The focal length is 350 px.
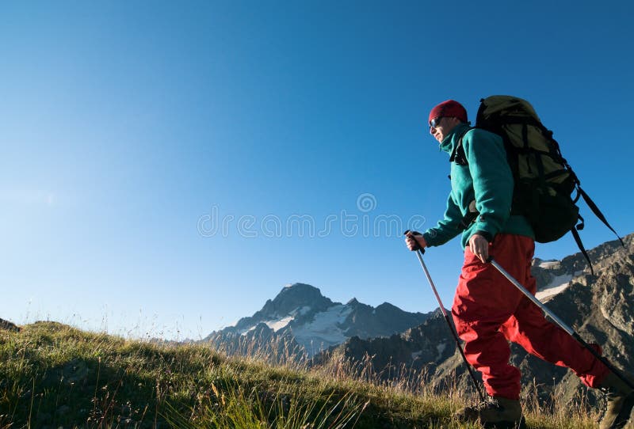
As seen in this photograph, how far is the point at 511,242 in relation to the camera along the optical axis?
3.30 m

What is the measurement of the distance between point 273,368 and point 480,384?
305cm

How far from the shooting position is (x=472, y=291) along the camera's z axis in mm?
3205

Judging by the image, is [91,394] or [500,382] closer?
[500,382]

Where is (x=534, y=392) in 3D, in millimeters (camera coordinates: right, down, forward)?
(3120, 2563, 4969)

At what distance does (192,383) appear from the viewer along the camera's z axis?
4051mm

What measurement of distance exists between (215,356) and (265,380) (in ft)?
5.73

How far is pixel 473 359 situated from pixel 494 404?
0.44 m

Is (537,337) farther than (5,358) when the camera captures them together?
No

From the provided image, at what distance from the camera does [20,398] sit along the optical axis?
11.3ft

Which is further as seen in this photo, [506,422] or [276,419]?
[506,422]

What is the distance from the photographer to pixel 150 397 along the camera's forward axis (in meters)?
3.74

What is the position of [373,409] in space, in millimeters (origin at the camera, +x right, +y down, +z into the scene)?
(634, 2184, 3873)

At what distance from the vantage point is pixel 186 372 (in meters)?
4.66

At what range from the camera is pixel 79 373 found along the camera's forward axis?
419 cm

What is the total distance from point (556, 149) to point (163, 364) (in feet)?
18.6

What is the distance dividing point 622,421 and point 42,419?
5.34 meters

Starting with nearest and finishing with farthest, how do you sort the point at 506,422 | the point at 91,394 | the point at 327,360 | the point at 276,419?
the point at 276,419
the point at 506,422
the point at 91,394
the point at 327,360

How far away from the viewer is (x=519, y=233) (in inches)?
131

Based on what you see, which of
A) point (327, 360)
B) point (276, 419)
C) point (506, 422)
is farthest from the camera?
point (327, 360)

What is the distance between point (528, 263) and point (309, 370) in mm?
4306

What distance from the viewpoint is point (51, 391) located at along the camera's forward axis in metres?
3.67

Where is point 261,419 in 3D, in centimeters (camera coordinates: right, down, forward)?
(-44, 162, 274)
